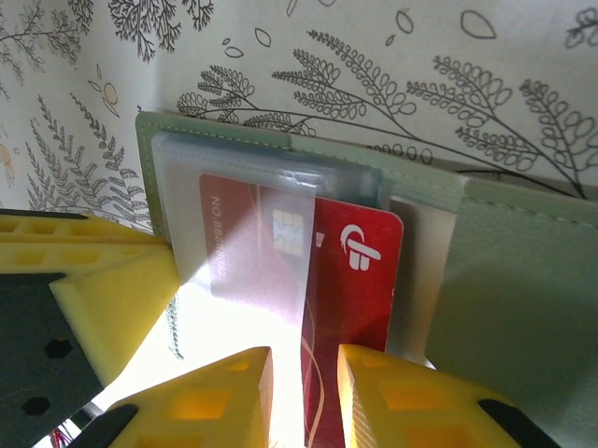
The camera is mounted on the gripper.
Q1. If the image centre were the origin and the x-axis pointed left, would the pale green card holder at 523,308's x value be positive or negative?
A1. Negative

Q2. Which way should the wrist camera pan, right or left, to push the pale green card holder at 523,308 out of the image soonest?
A2. Left

